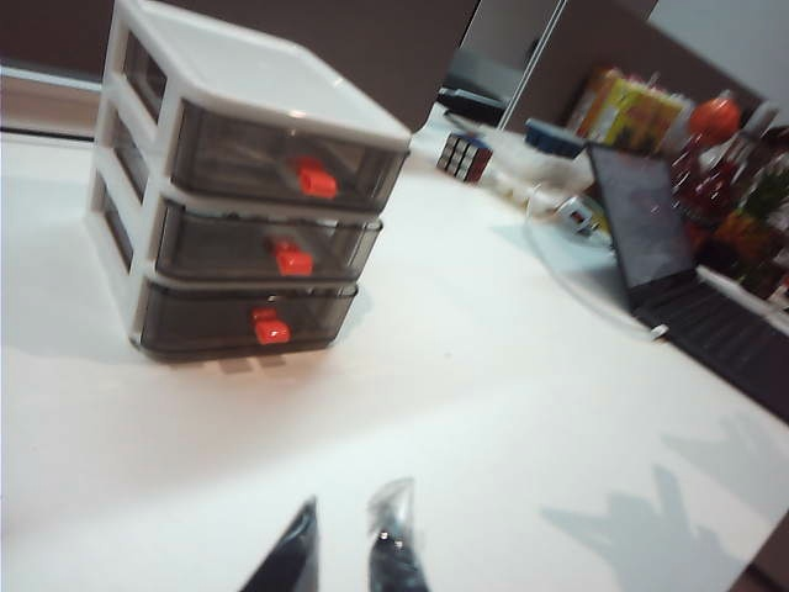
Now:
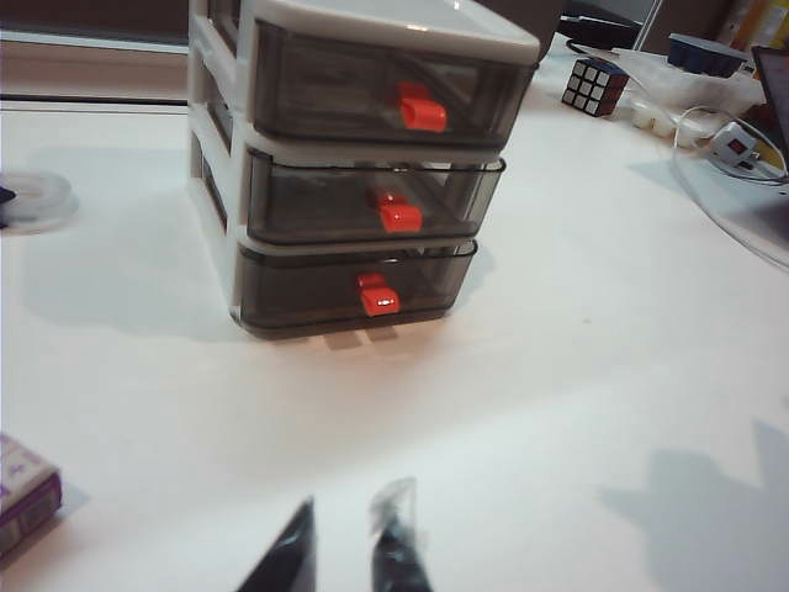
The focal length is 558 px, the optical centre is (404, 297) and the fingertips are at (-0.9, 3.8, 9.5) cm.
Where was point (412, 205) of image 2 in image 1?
[304, 253]
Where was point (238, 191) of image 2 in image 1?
[149, 232]
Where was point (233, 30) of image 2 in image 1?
[149, 91]
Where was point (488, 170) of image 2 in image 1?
[369, 229]
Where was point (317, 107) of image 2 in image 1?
[227, 170]
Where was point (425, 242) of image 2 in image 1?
[314, 284]
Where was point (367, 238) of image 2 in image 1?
[264, 278]
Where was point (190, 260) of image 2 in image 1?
[88, 289]
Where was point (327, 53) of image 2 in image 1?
[239, 130]
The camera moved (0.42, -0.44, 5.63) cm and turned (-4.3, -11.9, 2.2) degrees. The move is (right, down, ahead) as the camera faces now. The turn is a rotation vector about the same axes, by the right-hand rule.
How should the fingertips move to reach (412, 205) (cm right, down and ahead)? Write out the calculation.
In image 1: (304, 253)
Lens distortion: small
Without the rotation = (304, 253) rotated by (4.3, 11.9, -2.2) degrees = (418, 213)
Disparity in y = 213 - 205 = 8 px, too small to triangulate
Estimated depth ~ 27.0 cm
Right of the camera = (x - centre x) * depth / focal length = (412 - 404) * 27.0 / 558 = 0.4 cm
Down from the camera = (y - centre y) * depth / focal length = (205 - 297) * 27.0 / 558 = -4.5 cm
From the fingertips = (right, down, depth) - fingertips = (0.4, -4.5, 27.0) - (-0.9, 3.8, 9.5) = (1.3, -8.3, 17.5) cm
Between the fingers? no
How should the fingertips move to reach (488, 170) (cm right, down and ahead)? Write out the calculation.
In image 1: (369, 229)
Lens distortion: small
Without the rotation = (369, 229) rotated by (4.3, 11.9, -2.2) degrees = (482, 184)
Disparity in y = 184 - 170 = 14 px
Pixels from centre = 184 - 297 = -113 px
Depth = (focal length * move down - pixels from centre * move ahead) / disparity = (558 * (-0.44) - (-113) * 5.63) / 14 = (-245.52 - (-636.19)) / 14 = 390.67 / 14 = 27.9 cm
Right of the camera = (x - centre x) * depth / focal length = (488 - 404) * 27.9 / 558 = 4.2 cm
Down from the camera = (y - centre y) * depth / focal length = (170 - 297) * 27.9 / 558 = -6.3 cm
From the fingertips = (right, down, depth) - fingertips = (4.2, -6.3, 27.9) - (-0.9, 3.8, 9.5) = (5.1, -10.1, 18.4) cm
Between the fingers? no
